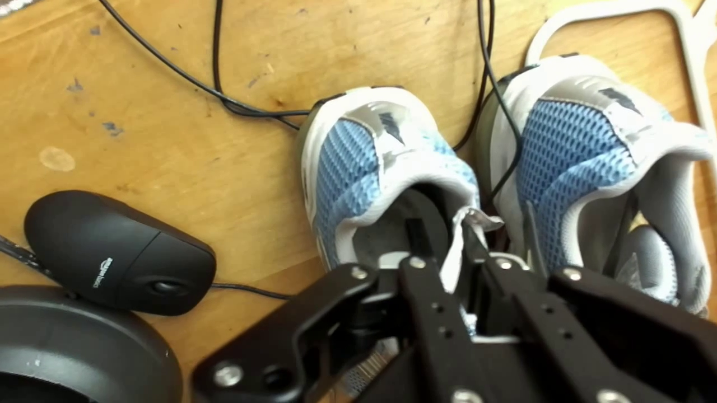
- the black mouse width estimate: 5.8 centimeters
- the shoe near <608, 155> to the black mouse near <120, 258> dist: 24.9 centimeters
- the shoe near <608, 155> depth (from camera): 17.1 centimeters
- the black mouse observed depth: 22.9 centimeters
